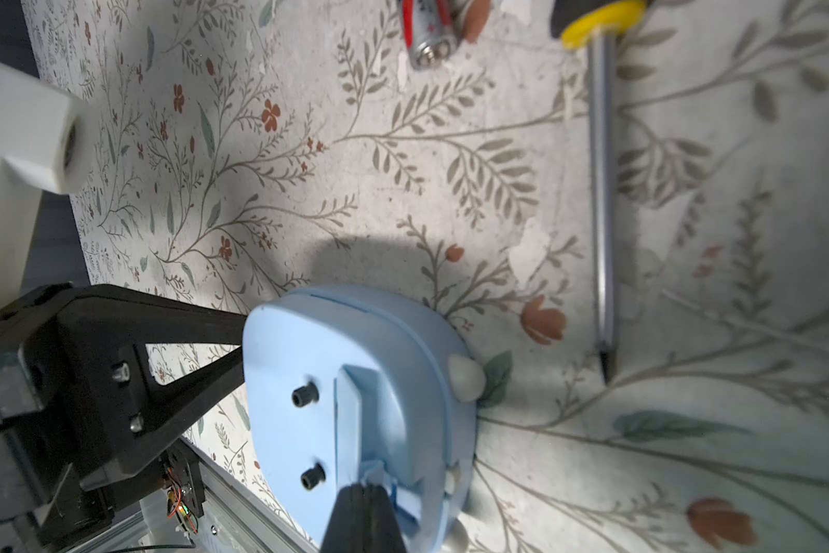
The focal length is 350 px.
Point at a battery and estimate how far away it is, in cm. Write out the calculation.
Position in the image: (431, 42)
Edge pixels: (404, 36), (452, 26)
Apparent size = √((452 − 404)² + (36 − 26)²) = 49 px
Actual size ≈ 1.3 cm
Depth = focal length × actual size / apparent size = 350 × 1.3 / 49 = 9.3 cm
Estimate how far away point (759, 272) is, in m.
0.070
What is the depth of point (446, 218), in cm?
11.4
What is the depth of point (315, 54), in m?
0.138
